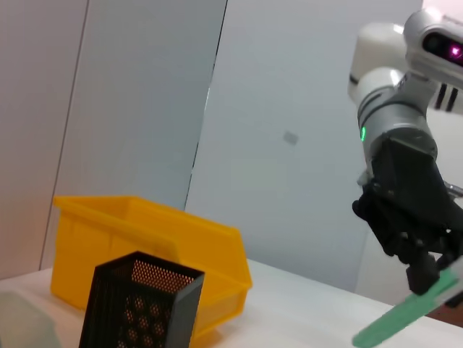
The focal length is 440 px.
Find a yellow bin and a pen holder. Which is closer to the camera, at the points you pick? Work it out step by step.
Yellow bin: at (159, 239), depth ≈ 45.0 cm
Pen holder: at (137, 301), depth ≈ 34.3 cm
Depths: 34.3 < 45.0
Answer: pen holder
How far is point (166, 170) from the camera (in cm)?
88.1
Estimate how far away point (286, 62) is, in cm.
94.7
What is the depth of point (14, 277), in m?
0.58
